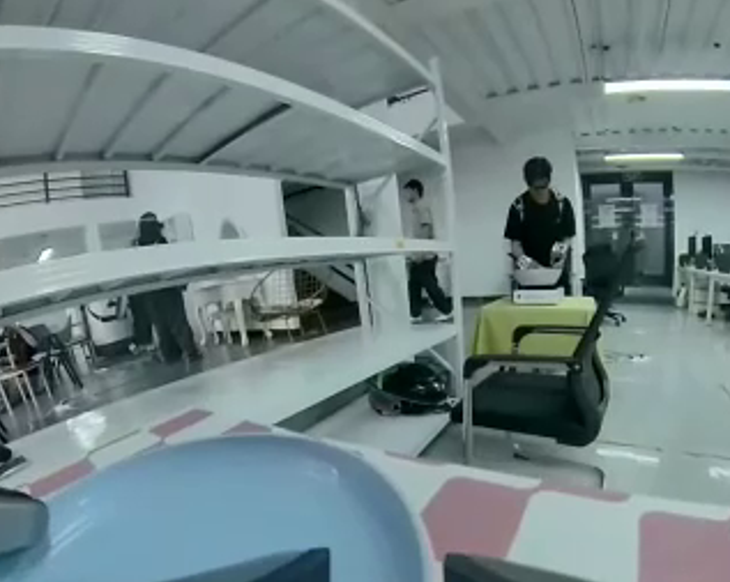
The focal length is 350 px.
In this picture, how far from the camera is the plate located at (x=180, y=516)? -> Approximately 171 mm.
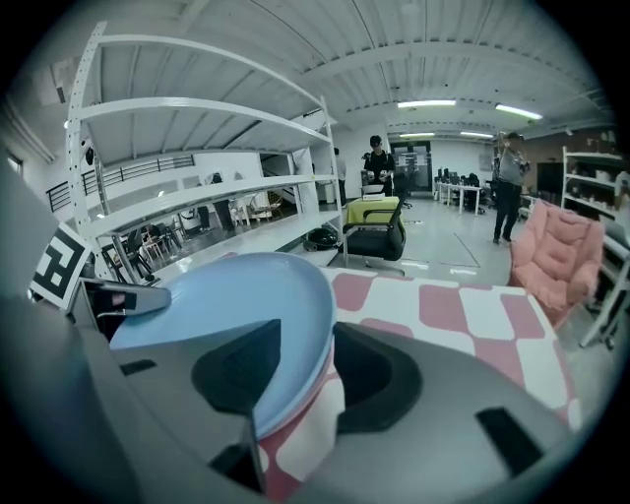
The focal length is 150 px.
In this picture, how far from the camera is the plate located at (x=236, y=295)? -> Approximately 175 mm.
